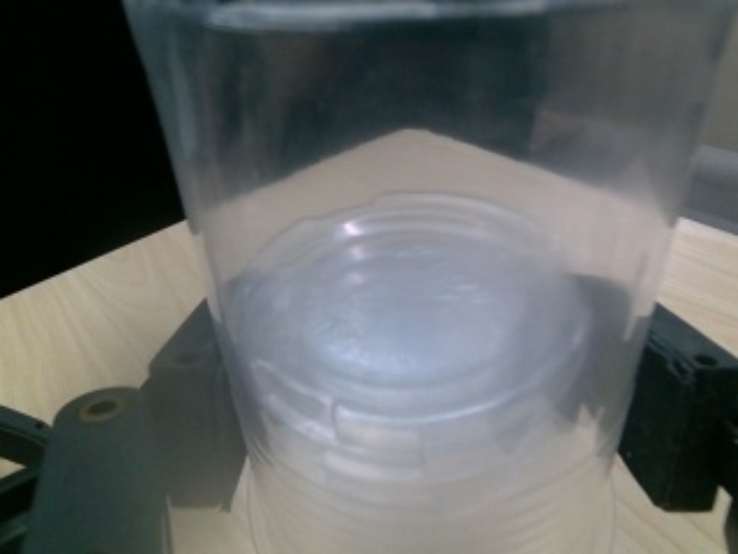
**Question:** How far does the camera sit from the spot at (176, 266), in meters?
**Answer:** 0.413 m

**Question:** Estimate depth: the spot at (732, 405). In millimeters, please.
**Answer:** 70 mm

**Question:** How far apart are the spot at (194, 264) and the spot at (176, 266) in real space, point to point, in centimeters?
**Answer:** 1.6 cm

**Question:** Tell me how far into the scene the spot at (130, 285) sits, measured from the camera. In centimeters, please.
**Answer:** 40.1 cm

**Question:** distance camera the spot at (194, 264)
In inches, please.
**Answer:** 16.2 in

